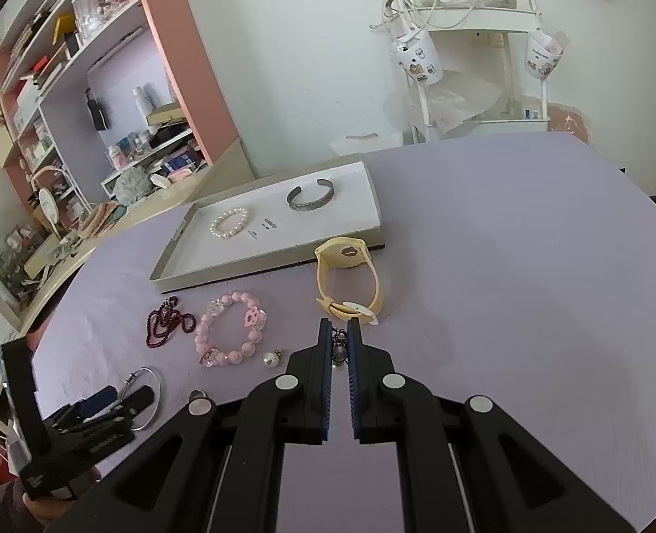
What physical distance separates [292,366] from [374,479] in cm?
11.5

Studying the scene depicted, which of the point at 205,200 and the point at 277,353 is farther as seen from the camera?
the point at 205,200

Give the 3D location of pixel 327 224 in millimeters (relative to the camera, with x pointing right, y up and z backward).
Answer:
(-1, 49, -324)

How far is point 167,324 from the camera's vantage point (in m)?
0.281

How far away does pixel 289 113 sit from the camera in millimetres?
823

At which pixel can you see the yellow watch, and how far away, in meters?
(348, 282), 0.256 meters

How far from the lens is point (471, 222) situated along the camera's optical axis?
0.870 feet

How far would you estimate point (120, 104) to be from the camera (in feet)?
2.316

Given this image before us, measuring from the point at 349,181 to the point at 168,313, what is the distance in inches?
11.50

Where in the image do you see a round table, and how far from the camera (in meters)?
[522, 279], 0.200 meters

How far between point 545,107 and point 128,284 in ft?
3.315

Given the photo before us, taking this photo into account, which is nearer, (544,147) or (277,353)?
(277,353)

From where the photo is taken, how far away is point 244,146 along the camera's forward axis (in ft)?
2.957

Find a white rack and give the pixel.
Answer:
[477, 60]

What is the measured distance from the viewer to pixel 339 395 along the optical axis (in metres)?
0.184

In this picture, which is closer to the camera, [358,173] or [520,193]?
[520,193]

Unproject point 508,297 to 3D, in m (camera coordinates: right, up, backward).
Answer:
(0.146, -0.027, -0.195)

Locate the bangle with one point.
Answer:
(160, 390)

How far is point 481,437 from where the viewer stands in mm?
51

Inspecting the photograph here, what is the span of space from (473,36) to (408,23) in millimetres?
395

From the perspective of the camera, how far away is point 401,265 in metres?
0.253

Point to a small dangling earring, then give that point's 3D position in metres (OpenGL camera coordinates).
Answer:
[340, 351], at (0.005, -0.036, -0.116)
